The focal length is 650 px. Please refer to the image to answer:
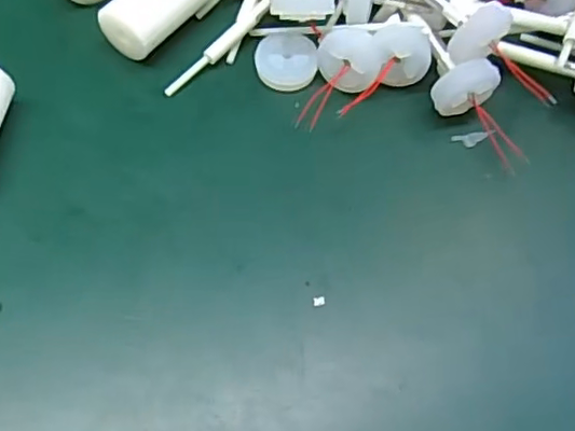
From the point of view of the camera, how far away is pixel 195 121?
0.697 ft

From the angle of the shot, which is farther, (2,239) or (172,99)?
(172,99)

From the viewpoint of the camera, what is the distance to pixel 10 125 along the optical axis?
0.202 m

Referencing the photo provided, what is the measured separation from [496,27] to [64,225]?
0.468 feet

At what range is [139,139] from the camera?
20.5 cm

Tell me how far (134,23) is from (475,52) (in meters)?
0.107

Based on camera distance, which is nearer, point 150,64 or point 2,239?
point 2,239

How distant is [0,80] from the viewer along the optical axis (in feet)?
0.640

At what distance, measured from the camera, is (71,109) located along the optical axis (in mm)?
207

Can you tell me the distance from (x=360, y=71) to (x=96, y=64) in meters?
0.089

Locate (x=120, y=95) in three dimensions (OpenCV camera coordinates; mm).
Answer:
(-55, -40, 213)

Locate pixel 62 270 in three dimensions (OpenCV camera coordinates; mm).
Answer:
(-64, 16, 182)

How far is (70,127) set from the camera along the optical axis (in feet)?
0.669

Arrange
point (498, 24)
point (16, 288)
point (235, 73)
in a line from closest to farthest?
point (16, 288), point (498, 24), point (235, 73)

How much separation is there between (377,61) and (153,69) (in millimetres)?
75

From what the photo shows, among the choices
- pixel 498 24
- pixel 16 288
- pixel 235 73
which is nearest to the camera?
pixel 16 288

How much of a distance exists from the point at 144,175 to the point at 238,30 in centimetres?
6.3

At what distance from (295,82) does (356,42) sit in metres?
0.024

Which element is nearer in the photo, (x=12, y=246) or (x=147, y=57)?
(x=12, y=246)

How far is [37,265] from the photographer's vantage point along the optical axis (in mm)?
182

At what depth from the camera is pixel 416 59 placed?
21.3 cm

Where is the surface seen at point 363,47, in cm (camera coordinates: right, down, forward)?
(2.4, -5.3, 21.0)

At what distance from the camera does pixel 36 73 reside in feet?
0.698
